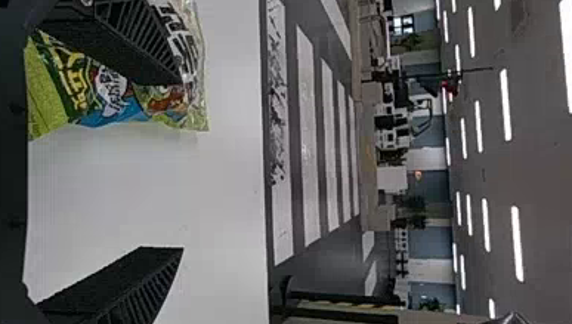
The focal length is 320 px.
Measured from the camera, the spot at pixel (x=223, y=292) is 47.9 cm away.
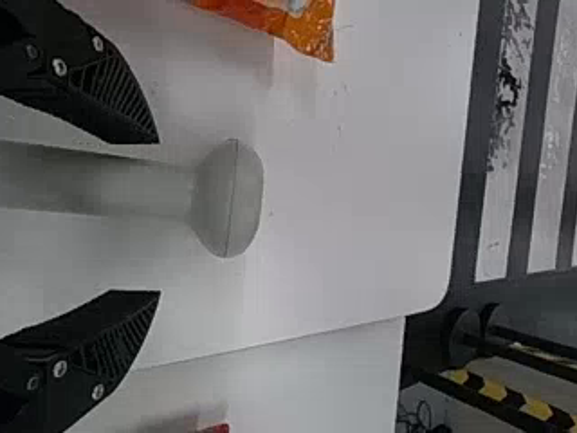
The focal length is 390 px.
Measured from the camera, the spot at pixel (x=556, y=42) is 253.9 cm away.
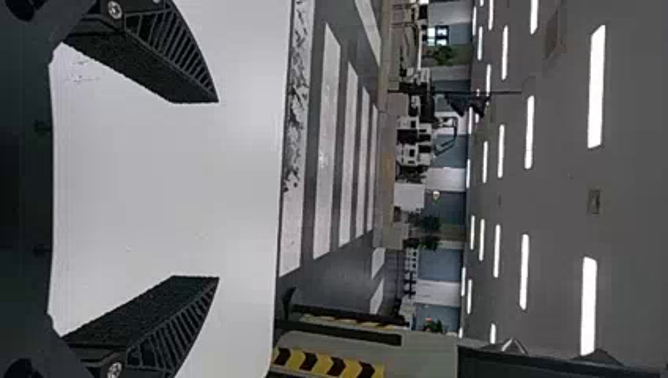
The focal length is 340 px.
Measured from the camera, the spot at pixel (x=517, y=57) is 695.7 cm away.
